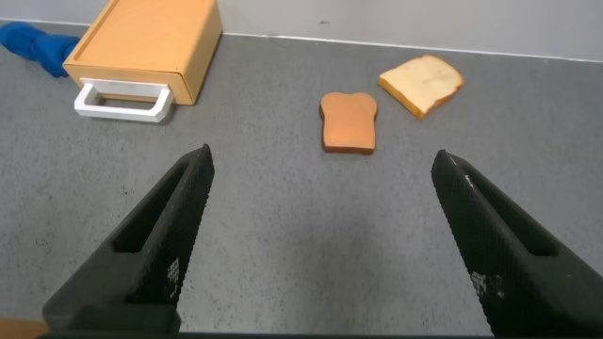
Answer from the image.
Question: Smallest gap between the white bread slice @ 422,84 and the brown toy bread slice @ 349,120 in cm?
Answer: 4.6 cm

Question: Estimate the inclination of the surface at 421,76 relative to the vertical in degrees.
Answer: 90°

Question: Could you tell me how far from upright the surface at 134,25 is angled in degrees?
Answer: 90°

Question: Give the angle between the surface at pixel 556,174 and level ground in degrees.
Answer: 0°

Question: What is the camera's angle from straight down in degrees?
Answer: 31°

